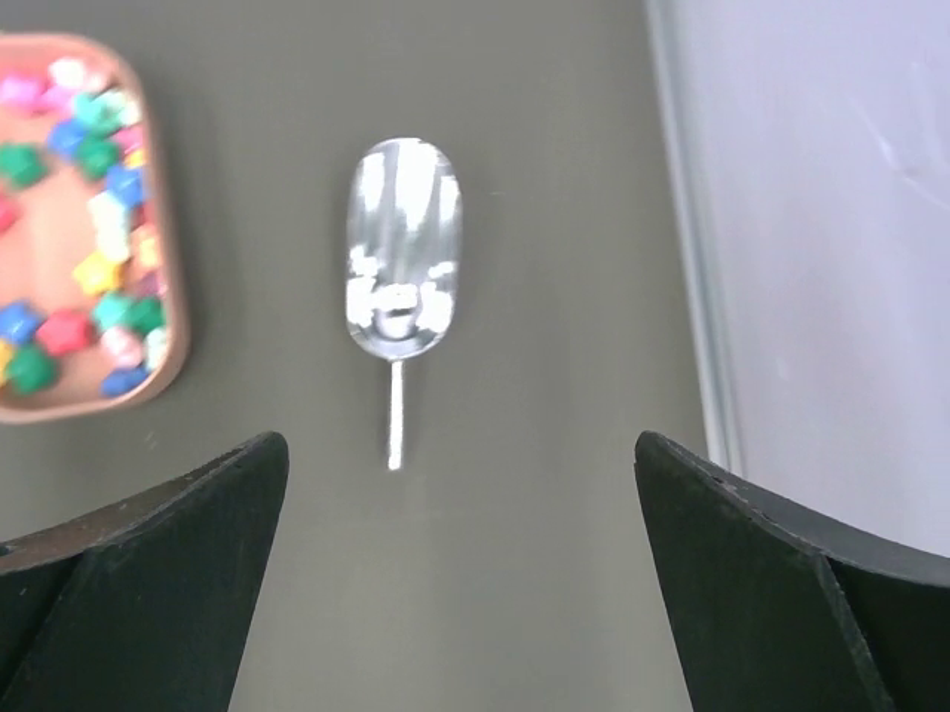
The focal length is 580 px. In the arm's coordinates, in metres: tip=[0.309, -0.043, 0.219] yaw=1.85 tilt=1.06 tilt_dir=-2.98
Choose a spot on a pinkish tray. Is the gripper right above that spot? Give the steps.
Pinkish tray: at (45, 245)
Where the gripper would land: (389, 451)
Offset right in the image ≈ -0.192 m
Offset up in the image ≈ 0.108 m
Image right, in the arm's axes = (cos(yaw), sin(yaw)) = (cos(1.85), sin(1.85)) = (-0.276, 0.961)
Image up, in the arm's axes = (-sin(yaw), cos(yaw)) = (-0.961, -0.276)
Move = offset right × image right + offset up × image up = -0.192 × (-0.276, 0.961) + 0.108 × (-0.961, -0.276) = (-0.051, -0.214) m
New position = tip + move = (0.309, -0.043) + (-0.051, -0.214) = (0.258, -0.257) m
Distance to move = √((-0.051)² + (-0.214)²) = 0.220 m
Lined up (within 0.02 m)? 0.220 ≥ 0.02, so no
